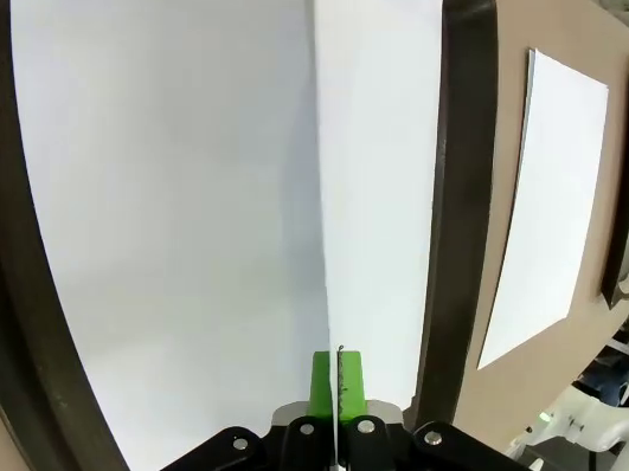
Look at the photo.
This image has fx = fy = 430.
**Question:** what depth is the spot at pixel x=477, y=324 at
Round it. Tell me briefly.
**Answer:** I'd say 35 centimetres.

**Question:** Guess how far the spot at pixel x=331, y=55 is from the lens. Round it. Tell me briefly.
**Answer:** Roughly 20 centimetres.

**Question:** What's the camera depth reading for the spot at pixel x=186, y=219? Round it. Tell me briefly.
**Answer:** The spot at pixel x=186, y=219 sits about 18 centimetres away.

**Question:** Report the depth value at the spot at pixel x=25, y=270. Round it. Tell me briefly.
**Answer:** It's roughly 14 centimetres from the lens.

